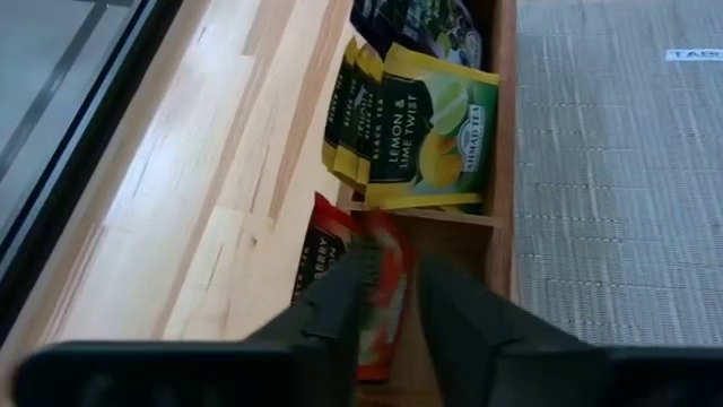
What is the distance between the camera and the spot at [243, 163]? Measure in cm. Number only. 24.2
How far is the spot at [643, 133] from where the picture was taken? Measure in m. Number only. 0.216
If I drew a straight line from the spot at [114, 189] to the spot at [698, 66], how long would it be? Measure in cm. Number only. 38.7
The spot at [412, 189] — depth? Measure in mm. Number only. 158
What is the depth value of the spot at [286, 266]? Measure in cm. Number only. 21.3
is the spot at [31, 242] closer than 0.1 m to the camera no
